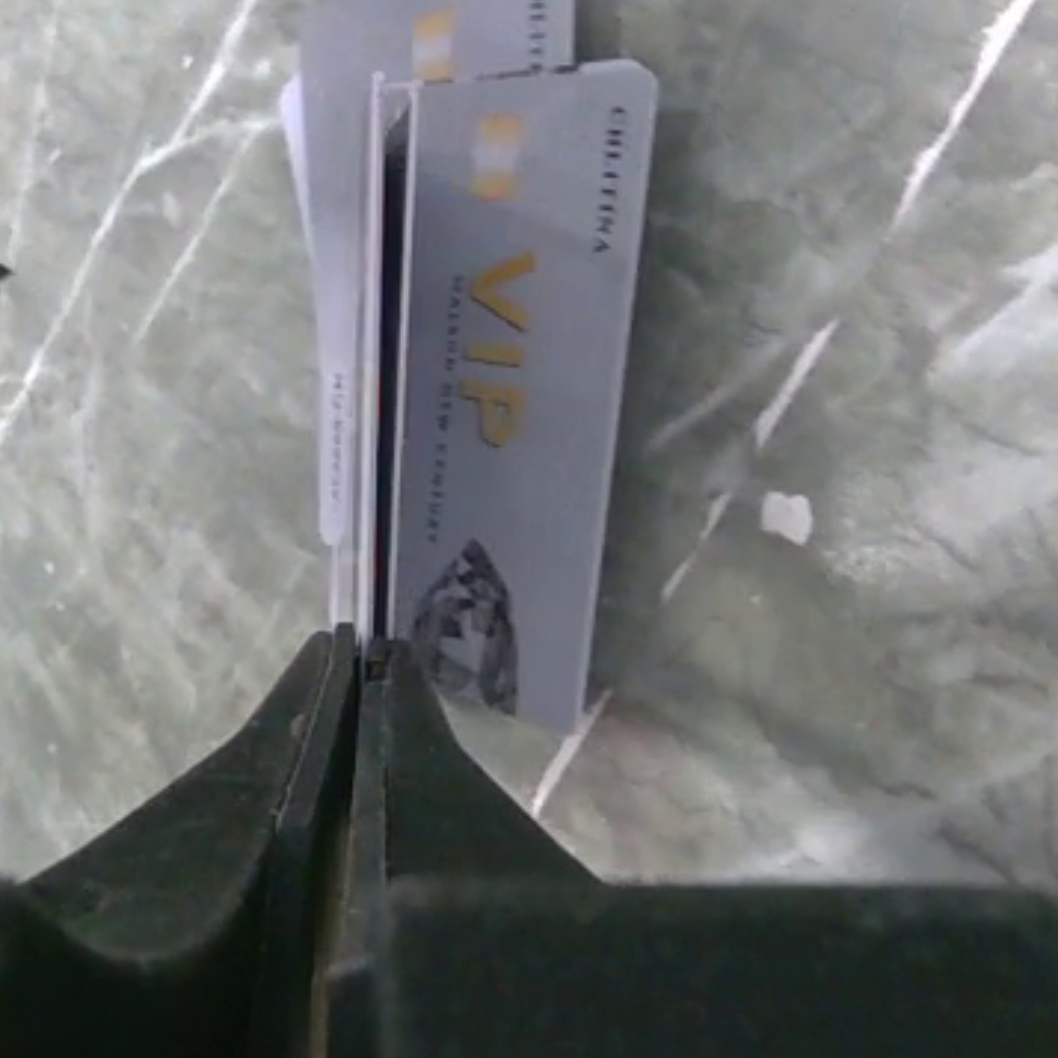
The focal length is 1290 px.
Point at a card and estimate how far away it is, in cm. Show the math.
Pixel: (531, 140)
Opposite edges: (470, 697), (535, 75)
Apparent size = √((535 − 470)² + (697 − 75)²) = 625 px
Physical size ≈ 8.4 cm
Depth = focal length × physical size ÷ apparent size = 1290 × 8.4 ÷ 625 = 17.3 cm
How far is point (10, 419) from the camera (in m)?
0.33
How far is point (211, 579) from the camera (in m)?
0.26
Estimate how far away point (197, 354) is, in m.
0.26
